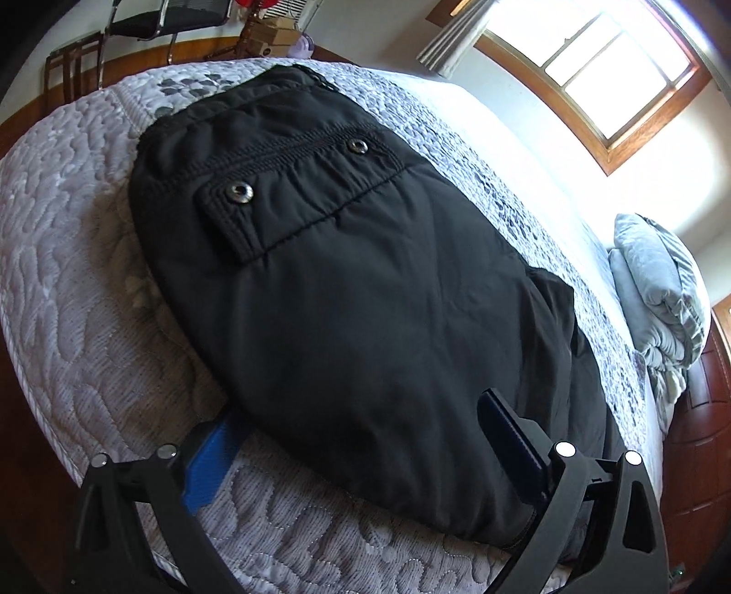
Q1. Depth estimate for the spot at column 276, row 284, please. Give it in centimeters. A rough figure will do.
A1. 9 centimeters

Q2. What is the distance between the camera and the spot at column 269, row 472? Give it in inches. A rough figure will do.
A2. 4 inches

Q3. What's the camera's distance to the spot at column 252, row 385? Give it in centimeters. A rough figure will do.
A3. 8 centimeters

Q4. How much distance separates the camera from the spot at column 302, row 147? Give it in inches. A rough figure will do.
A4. 4 inches

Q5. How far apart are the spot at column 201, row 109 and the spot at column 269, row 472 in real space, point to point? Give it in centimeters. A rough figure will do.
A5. 19 centimeters

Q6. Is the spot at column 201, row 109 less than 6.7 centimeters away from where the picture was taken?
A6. No

